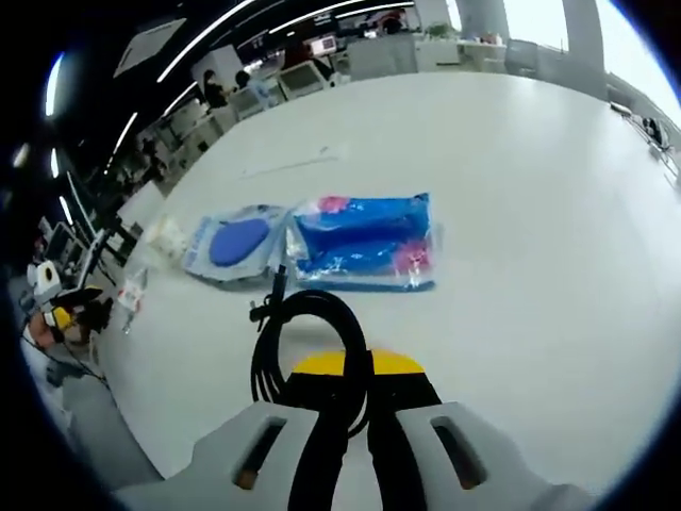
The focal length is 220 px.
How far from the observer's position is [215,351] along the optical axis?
0.627 ft

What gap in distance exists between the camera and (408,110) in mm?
399

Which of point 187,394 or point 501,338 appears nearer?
point 501,338

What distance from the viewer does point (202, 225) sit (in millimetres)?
307

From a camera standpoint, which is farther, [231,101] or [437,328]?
[231,101]

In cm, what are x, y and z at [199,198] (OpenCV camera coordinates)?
(-38.1, -12.1, 45.3)

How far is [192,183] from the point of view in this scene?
57.0 cm

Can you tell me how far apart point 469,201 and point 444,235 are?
0.056 m

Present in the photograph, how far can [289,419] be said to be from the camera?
51mm

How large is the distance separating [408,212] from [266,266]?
0.138m

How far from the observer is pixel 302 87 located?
1.856 m

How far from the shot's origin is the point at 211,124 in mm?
2970

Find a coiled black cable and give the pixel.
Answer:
(309, 346)

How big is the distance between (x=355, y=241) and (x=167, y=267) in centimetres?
38.3

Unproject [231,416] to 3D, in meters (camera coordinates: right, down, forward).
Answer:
(-0.115, 0.159, 0.143)

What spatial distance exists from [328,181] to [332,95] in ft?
1.787

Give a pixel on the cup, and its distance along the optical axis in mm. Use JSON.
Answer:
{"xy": [167, 234], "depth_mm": 257}

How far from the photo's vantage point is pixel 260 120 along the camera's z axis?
74.2 centimetres

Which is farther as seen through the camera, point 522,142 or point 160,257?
point 160,257
